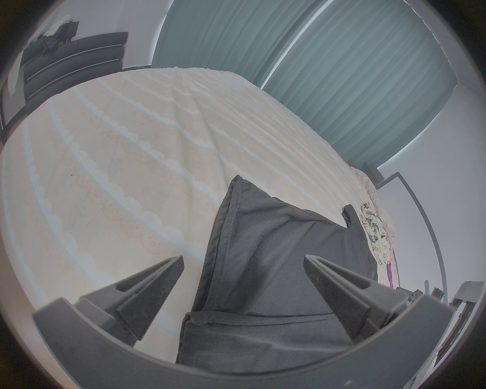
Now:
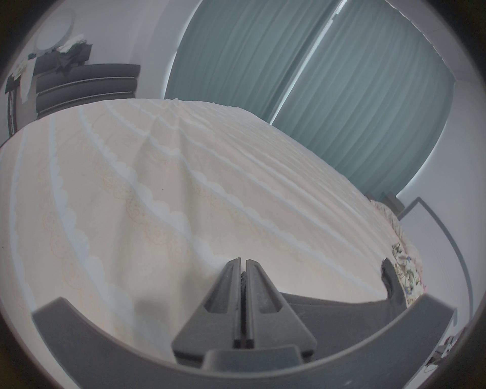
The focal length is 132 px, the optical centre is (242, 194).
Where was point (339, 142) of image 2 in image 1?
[327, 111]
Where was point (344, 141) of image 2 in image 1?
[331, 110]
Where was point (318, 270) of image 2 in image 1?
[284, 183]
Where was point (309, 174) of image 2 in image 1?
[289, 133]
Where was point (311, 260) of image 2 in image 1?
[280, 178]
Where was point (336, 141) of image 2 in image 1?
[324, 109]
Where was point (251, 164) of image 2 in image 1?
[244, 122]
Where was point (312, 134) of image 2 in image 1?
[302, 100]
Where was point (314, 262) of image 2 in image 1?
[282, 179]
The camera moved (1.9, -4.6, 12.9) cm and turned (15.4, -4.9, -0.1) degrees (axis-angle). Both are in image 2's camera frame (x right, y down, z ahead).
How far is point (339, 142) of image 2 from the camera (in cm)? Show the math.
In image 1: (327, 111)
Lens distortion: too large to triangulate
Depth by eye ≈ 110.4 cm
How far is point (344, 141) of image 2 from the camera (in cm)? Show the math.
In image 1: (331, 110)
Lens distortion: too large to triangulate
Depth by eye ≈ 107.8 cm
